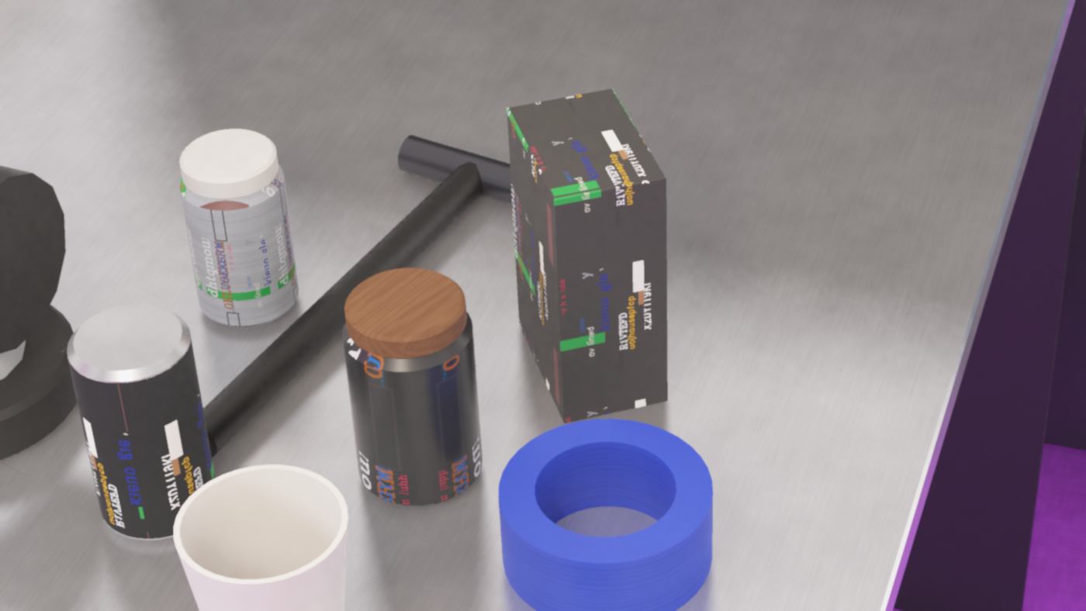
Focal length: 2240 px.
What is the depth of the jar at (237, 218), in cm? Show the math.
Actual size ≈ 12.3 cm
Edges: (223, 130), (255, 325)
Size in the image = √((255 − 223)² + (325 − 130)²) = 198 px
Distance = focal length × actual size / size in the image = 2240 × 12.3 / 198 = 139.2 cm
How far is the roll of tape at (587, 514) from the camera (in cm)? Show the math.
Actual size ≈ 11.2 cm
Edges: (499, 514), (712, 514)
Size in the image = 712 − 499 = 213 px
Distance = focal length × actual size / size in the image = 2240 × 11.2 / 213 = 117.8 cm
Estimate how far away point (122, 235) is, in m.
1.486
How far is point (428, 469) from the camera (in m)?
1.240
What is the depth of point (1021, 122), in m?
1.553
